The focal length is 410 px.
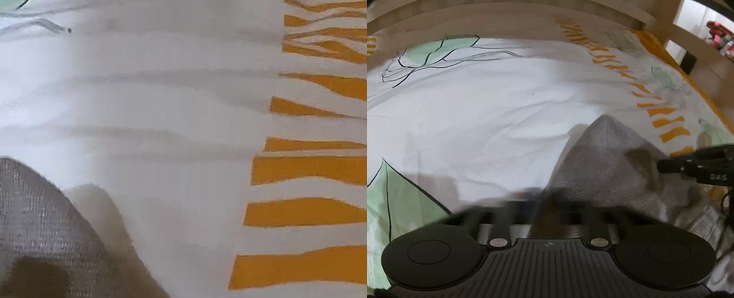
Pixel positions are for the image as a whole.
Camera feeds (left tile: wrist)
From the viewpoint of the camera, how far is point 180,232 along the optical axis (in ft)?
0.553

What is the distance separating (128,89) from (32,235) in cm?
12.0

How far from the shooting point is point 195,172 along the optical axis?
7.51 inches

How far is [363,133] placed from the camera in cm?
19.3

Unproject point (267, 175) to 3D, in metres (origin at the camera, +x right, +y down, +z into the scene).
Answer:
(0.037, 0.011, 0.181)

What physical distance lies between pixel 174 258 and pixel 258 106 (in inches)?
3.91

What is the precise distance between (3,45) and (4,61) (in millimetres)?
18

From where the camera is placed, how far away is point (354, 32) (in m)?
0.288

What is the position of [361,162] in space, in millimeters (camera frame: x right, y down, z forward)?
(80, 3, 175)

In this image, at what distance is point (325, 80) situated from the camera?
0.233m

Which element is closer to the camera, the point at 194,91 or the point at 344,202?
the point at 344,202

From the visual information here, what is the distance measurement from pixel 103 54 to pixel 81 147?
3.43 inches

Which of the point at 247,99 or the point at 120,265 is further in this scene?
the point at 247,99

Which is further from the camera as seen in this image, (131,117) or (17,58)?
(17,58)

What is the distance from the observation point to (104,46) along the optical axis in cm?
28.6

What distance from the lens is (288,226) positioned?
0.158 metres

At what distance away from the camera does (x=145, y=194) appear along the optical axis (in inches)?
7.38
